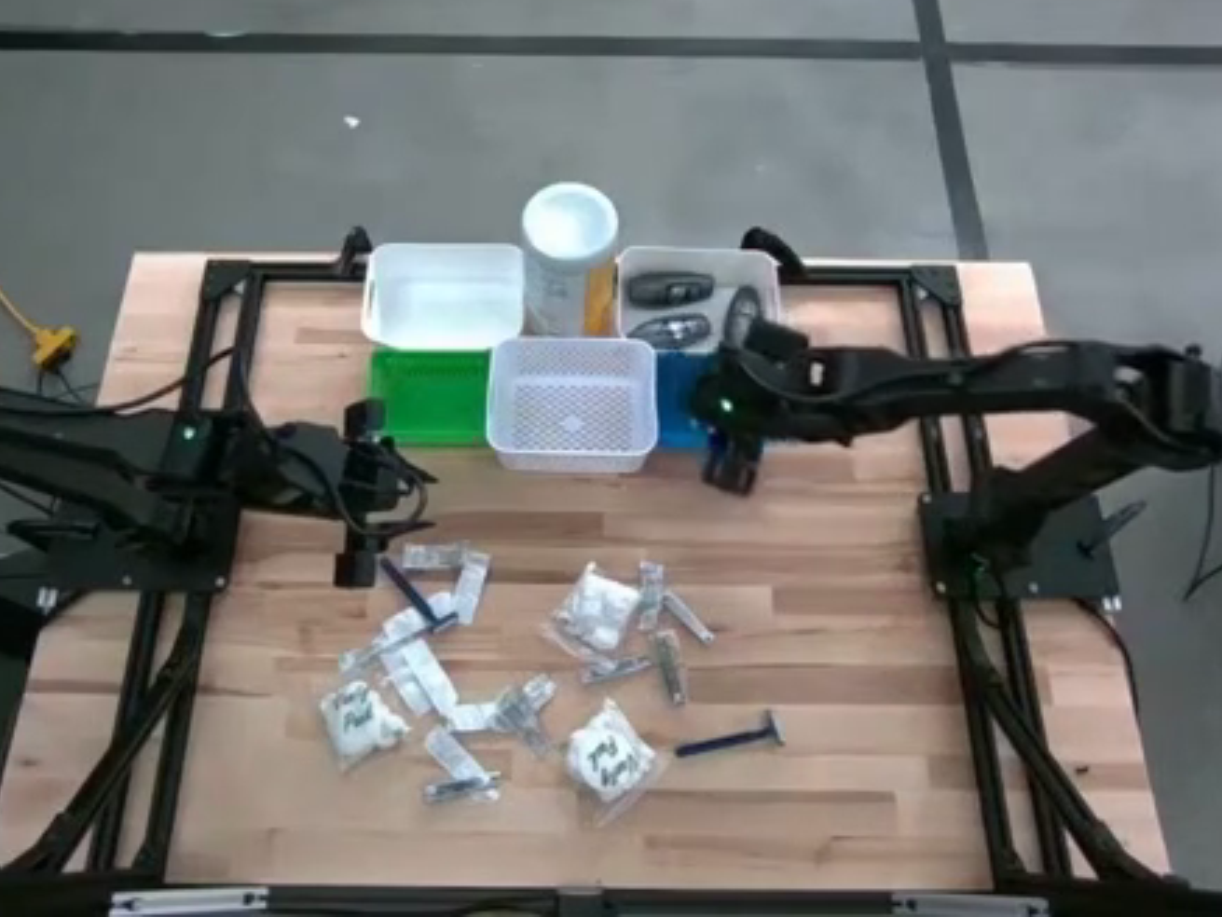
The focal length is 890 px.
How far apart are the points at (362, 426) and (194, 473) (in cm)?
16.7
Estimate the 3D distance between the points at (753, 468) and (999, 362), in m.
0.284
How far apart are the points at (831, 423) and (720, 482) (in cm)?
17.3
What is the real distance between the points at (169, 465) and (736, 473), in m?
0.545
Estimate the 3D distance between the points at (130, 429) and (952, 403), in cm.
68.2
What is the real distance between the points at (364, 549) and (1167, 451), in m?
0.671
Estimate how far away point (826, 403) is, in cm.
77.7
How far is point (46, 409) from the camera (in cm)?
72.3
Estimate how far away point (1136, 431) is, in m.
0.678
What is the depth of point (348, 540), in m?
0.850
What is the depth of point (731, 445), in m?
0.950
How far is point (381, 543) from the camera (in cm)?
85.1
